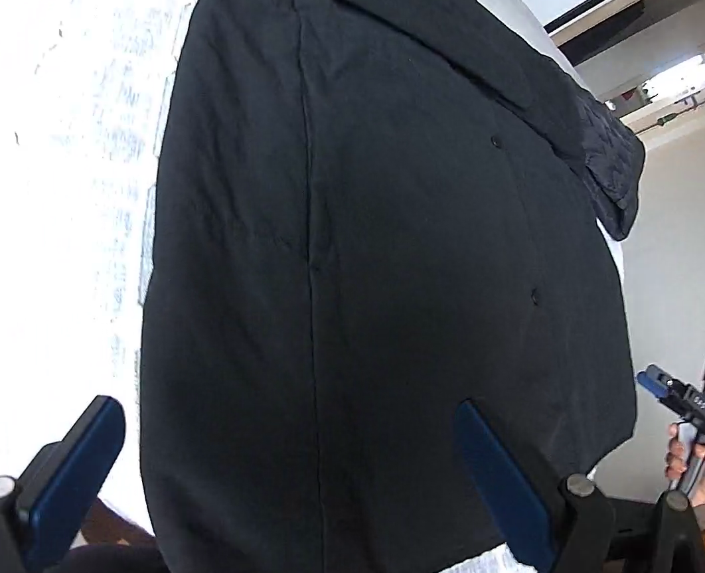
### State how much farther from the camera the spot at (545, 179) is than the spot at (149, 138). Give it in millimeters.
I'd say 263 millimetres.

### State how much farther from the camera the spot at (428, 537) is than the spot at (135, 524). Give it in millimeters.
I'd say 74 millimetres.

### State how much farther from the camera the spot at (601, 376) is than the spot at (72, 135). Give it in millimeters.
I'd say 259 millimetres.

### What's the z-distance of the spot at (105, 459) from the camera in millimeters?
Maybe 83 millimetres.

